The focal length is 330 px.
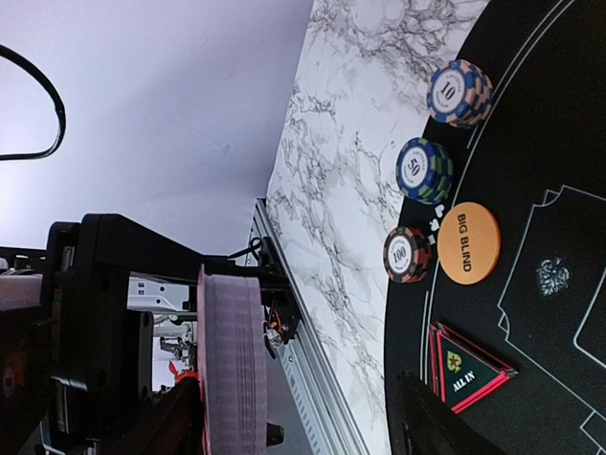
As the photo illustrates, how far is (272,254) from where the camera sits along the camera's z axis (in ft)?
1.798

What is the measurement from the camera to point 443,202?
20.6 centimetres

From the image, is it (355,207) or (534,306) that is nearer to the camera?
(534,306)

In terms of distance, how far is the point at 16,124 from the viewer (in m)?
0.439

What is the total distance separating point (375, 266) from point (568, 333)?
17.6 cm

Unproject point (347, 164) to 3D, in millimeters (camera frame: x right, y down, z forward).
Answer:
(46, -65, 336)

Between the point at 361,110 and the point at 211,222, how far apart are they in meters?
0.483

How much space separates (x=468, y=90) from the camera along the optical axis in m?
0.159

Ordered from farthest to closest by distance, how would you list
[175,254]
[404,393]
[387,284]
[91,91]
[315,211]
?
[91,91] → [315,211] → [387,284] → [175,254] → [404,393]

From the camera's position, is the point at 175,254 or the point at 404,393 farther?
the point at 175,254

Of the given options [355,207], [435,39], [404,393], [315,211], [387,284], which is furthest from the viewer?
[315,211]

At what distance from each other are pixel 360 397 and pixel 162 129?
533mm

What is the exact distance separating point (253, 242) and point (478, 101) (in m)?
0.563

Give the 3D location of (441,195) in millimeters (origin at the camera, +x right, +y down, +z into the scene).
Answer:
(89, -20, 199)

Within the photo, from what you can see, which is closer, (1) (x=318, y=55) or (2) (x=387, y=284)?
(2) (x=387, y=284)

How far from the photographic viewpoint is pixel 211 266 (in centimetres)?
12.6

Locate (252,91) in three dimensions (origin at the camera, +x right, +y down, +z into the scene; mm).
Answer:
(-90, -242, 552)

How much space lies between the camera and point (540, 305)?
0.134 meters

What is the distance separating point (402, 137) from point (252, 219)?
1.652 feet

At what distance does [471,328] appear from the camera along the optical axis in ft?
0.573

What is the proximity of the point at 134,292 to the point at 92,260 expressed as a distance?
0.336 m

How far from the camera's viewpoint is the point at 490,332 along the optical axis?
0.161m

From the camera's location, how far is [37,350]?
6.9 centimetres
